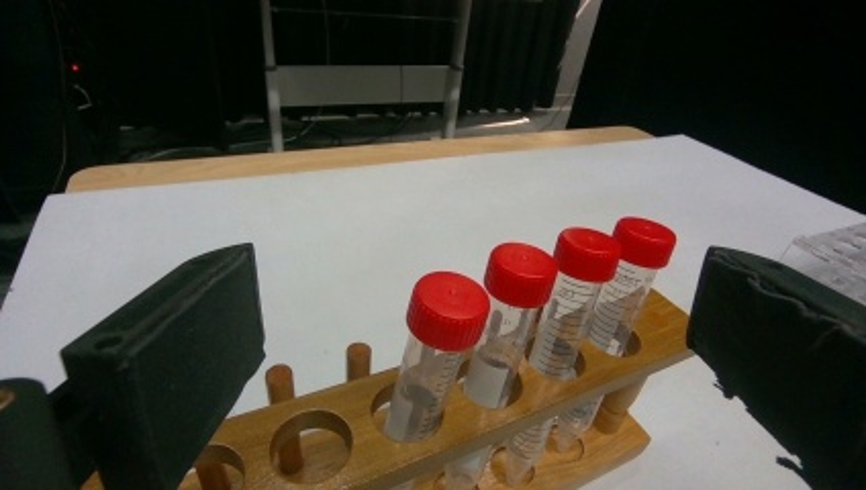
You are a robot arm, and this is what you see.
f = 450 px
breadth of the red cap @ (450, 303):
1.9 centimeters
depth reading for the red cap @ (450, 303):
11.1 centimeters
